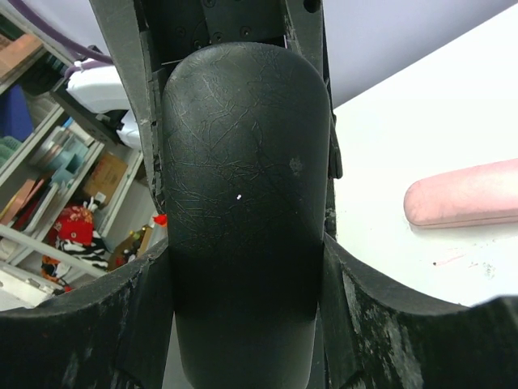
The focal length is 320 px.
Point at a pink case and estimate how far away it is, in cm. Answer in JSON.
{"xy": [477, 194], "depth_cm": 32.5}
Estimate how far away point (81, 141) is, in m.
1.902
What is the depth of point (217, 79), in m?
0.100
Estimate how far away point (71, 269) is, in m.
1.722
